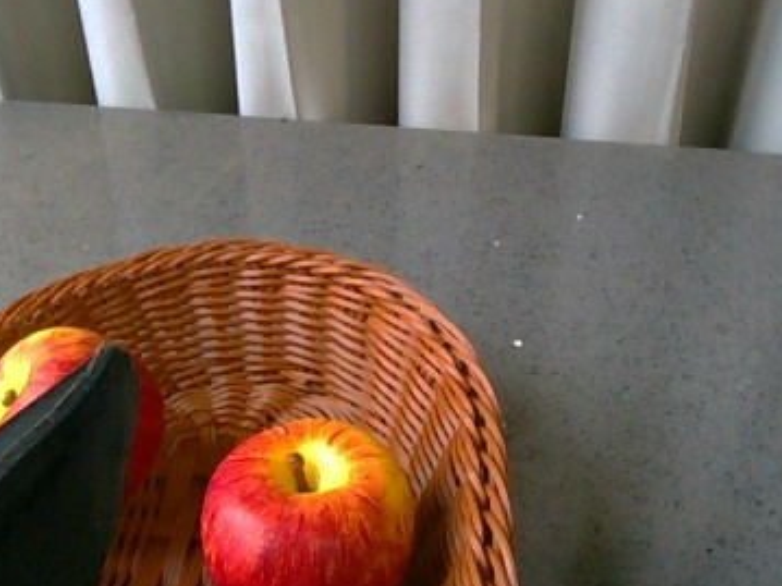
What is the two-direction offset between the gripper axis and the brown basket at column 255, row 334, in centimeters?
left: 8.1, down: 20.7
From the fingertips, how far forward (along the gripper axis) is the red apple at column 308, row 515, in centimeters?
11.0
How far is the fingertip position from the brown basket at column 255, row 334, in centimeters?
34.2
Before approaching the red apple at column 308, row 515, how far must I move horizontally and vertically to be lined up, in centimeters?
left: 3.8, down: 15.7
